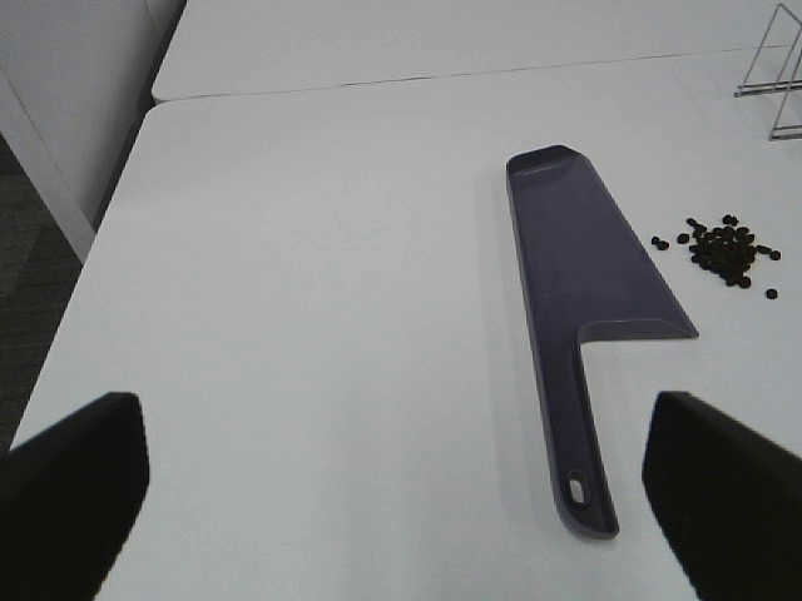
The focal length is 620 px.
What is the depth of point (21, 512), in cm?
8.2
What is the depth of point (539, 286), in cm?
48.4
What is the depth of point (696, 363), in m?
0.43
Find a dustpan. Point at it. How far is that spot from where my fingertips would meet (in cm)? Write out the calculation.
Where the fingertips would meet: pixel (398, 435), depth ~ 12.1 cm
Dustpan: pixel (577, 258), depth ~ 50.1 cm
Ahead = object depth - fingertip depth = 50.1 - 12.1 = 38.0 cm
Right of the fingertips ~ 14.4 cm
Down from the fingertips ~ -4.4 cm
Straight-line distance = sqrt(ahead**2 + right**2 + down**2) = sqrt(38.0**2 + 14.4**2 + (-4.4)**2) = 40.9 cm
